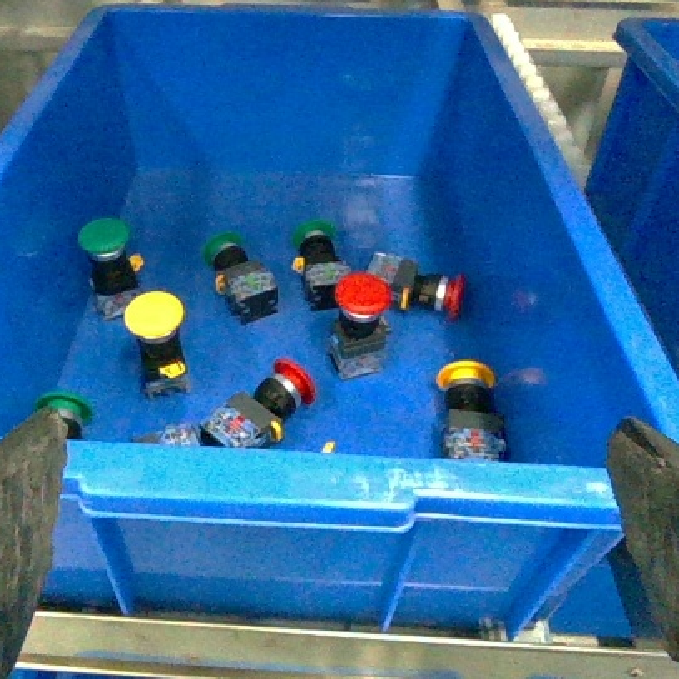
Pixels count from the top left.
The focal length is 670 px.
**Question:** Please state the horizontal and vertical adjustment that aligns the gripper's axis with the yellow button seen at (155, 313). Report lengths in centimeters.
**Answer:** 8.8 centimeters to the left / 17.3 centimeters down

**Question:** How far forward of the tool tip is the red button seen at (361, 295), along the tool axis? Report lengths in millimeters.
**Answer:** Approx. 330 millimeters

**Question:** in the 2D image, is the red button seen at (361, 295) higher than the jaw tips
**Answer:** Yes

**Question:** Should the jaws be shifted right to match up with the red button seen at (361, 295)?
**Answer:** Yes

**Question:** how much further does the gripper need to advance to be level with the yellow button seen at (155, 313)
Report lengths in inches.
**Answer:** Approx. 12.2 inches

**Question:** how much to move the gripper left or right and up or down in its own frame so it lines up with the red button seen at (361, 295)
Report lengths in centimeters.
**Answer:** 5.5 centimeters to the right / 17.0 centimeters down

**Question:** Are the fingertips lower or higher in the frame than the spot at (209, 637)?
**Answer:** Higher

